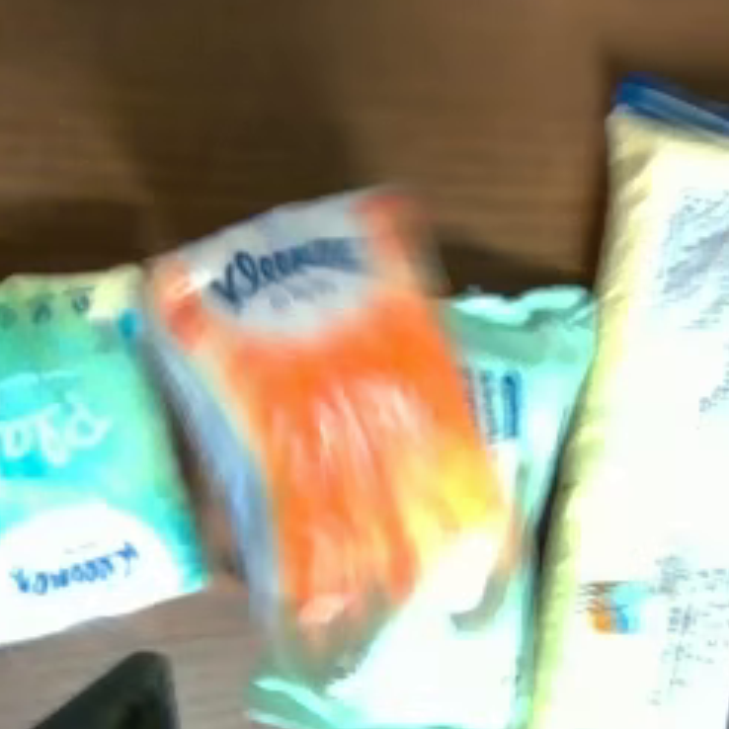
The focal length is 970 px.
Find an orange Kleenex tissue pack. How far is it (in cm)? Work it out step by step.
Location: (303, 339)
Opposite edges: (233, 517), (488, 449)
Size in pixels = sqrt((488 - 233)^2 + (517 - 449)^2) = 264 px
True size: about 5.9 cm
Distance = focal length * true size / size in pixels = 970 * 5.9 / 264 = 21.7 cm
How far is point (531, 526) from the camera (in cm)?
24.0
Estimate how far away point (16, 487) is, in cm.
19.4
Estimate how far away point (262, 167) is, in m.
0.241
